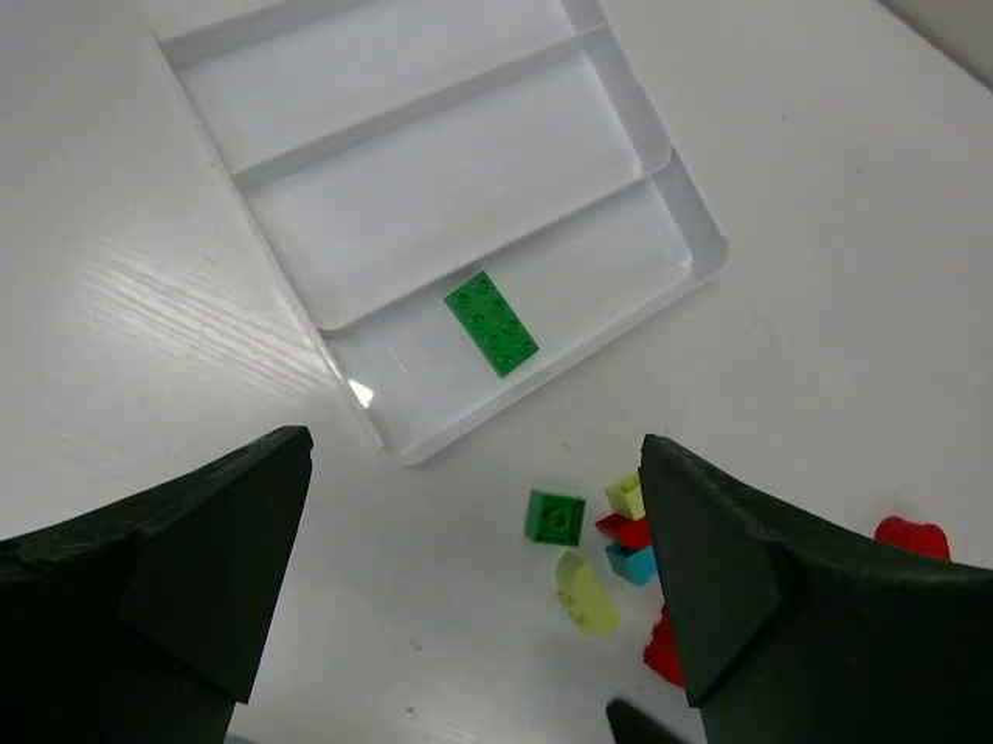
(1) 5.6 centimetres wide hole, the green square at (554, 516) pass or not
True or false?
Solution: true
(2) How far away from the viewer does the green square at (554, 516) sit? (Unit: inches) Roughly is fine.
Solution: 15 inches.
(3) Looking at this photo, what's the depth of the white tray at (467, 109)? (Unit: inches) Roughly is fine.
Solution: The depth is 16 inches.
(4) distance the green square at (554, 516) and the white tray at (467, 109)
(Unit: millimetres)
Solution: It's about 274 millimetres.
